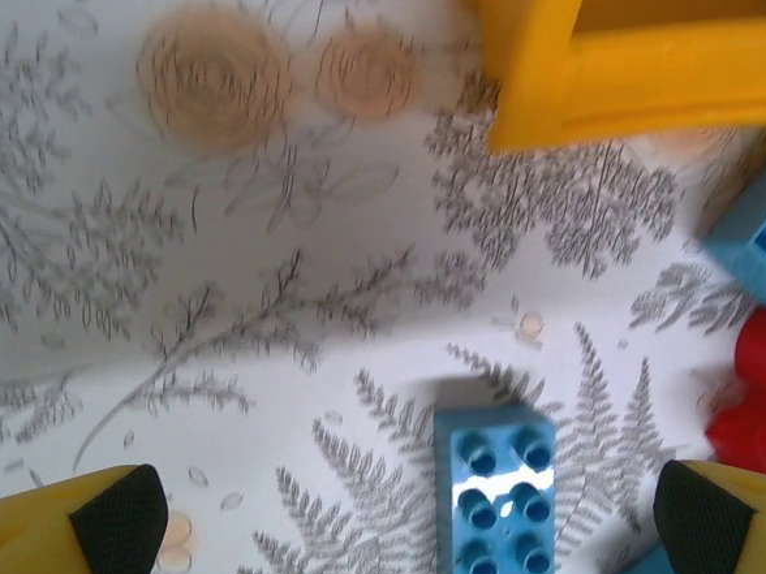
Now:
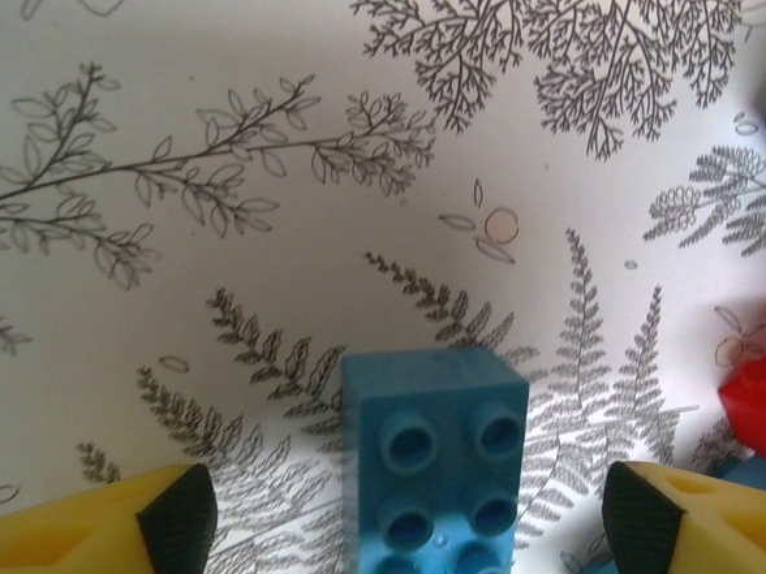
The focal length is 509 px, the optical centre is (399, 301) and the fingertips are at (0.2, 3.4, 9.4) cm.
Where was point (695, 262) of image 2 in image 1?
[669, 340]
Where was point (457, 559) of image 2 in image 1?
[517, 544]
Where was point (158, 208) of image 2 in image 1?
[328, 325]
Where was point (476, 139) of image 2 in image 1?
[511, 273]
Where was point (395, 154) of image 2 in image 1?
[462, 285]
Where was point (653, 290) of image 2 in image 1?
[642, 360]
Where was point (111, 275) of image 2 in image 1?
[302, 365]
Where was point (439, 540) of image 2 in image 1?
[504, 530]
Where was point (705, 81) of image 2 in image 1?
[658, 224]
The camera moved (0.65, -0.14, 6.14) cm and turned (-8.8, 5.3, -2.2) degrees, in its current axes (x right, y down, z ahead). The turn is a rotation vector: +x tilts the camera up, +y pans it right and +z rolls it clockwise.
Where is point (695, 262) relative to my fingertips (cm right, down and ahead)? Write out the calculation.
In image 1: (669, 340)
Lens distortion: small
Without the rotation = (669, 340) rotated by (8.8, -5.3, 2.2) degrees = (611, 271)
Shift in x = 611 - 695 = -84 px
Pixels from centre = 611 - 399 = 212 px
Depth = (focal length * move right - pixels from centre * move ahead) / shift = (509 * 0.65 - 212 * 6.14) / (-84) = (330.85 - 1301.68) / (-84) = -970.83 / (-84) = 11.6 cm
Right of the camera = (x - centre x) * depth / focal length = (695 - 399) * 11.6 / 509 = 6.7 cm
Down from the camera = (y - centre y) * depth / focal length = (262 - 301) * 11.6 / 509 = -0.9 cm
Offset = (right, down, depth) - fingertips = (6.7, -0.9, 11.6) - (0.2, 3.4, 9.4) = (6.5, -4.3, 2.2) cm
Between the fingers? no
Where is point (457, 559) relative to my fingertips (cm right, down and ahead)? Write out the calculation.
In image 1: (517, 544)
Lens distortion: small
Without the rotation = (517, 544) rotated by (8.8, -5.3, 2.2) degrees = (456, 454)
Shift in y = 454 - 559 = -105 px
Pixels from centre = 454 - 301 = 153 px
Depth = (focal length * move down - pixels from centre * move ahead) / shift = (509 * (-0.14) - 153 * 6.14) / (-105) = (-71.26 - 939.42) / (-105) = -1010.68 / (-105) = 9.6 cm
Right of the camera = (x - centre x) * depth / focal length = (457 - 399) * 9.6 / 509 = 1.1 cm
Down from the camera = (y - centre y) * depth / focal length = (559 - 301) * 9.6 / 509 = 4.9 cm
Offset = (right, down, depth) - fingertips = (1.1, 4.9, 9.6) - (0.2, 3.4, 9.4) = (0.9, 1.5, 0.2) cm
Between the fingers? maybe
